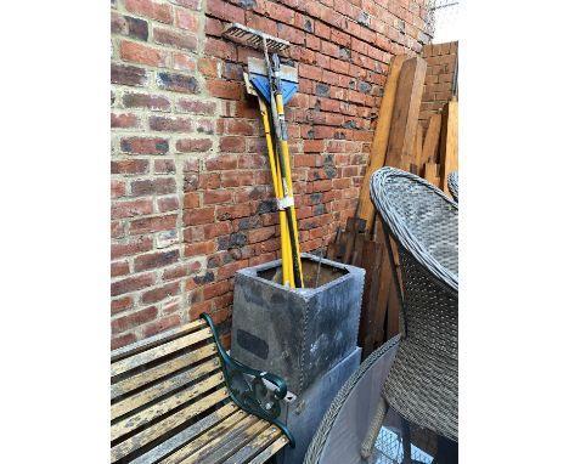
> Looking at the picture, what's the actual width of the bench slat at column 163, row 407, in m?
0.05m
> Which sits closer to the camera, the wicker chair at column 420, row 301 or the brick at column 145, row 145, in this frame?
The wicker chair
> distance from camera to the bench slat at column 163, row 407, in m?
1.99m
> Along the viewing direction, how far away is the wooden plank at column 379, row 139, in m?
3.33m
